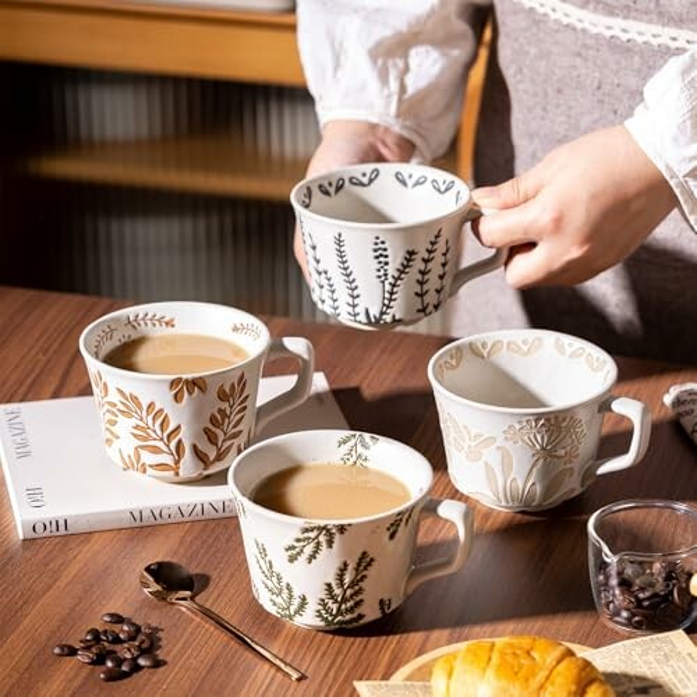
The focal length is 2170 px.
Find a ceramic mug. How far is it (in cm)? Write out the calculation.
Location: (340, 548)
Edges: (240, 526), (469, 542)
Apparent size = sqrt((469 - 240)^2 + (542 - 526)^2) = 230 px
Actual size: about 11.1 cm
Distance from the camera = focal length * actual size / apparent size = 2170 * 11.1 / 230 = 104.7 cm
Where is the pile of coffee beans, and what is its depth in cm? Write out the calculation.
Location: (115, 647)
Edges: (53, 650), (155, 647)
Apparent size = sqrt((155 - 53)^2 + (650 - 647)^2) = 102 px
Actual size: about 4.9 cm
Distance from the camera = focal length * actual size / apparent size = 2170 * 4.9 / 102 = 104.2 cm
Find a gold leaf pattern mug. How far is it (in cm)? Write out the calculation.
Location: (186, 403)
Edges: (96, 403), (311, 370)
Apparent size = sqrt((311 - 96)^2 + (403 - 370)^2) = 218 px
Actual size: about 11.6 cm
Distance from the camera = focal length * actual size / apparent size = 2170 * 11.6 / 218 = 115.5 cm
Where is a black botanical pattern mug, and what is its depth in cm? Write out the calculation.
Location: (385, 241)
Edges: (301, 233), (505, 253)
Apparent size = sqrt((505 - 301)^2 + (253 - 233)^2) = 205 px
Actual size: about 11.4 cm
Distance from the camera = focal length * actual size / apparent size = 2170 * 11.4 / 205 = 120.7 cm
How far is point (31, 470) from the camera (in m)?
1.194
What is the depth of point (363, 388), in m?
1.317
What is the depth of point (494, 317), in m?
1.580
